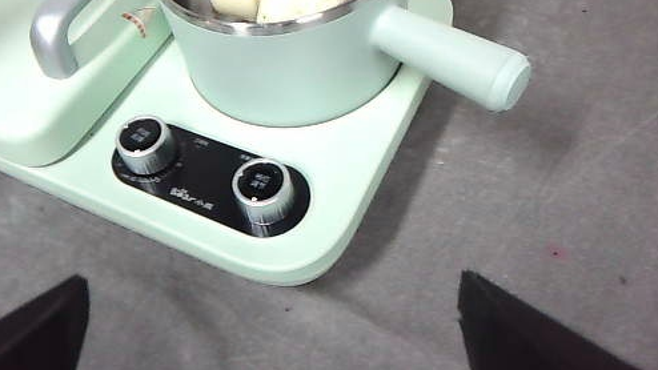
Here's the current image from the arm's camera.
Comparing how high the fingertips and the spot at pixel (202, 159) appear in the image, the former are lower.
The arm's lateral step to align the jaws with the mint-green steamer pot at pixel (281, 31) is 4 millimeters right.
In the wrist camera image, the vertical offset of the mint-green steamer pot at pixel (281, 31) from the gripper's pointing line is 16 millimeters up.
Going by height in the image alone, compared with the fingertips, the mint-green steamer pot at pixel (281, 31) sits higher.
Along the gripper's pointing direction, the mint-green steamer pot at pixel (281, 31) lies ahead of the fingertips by 212 millimeters.
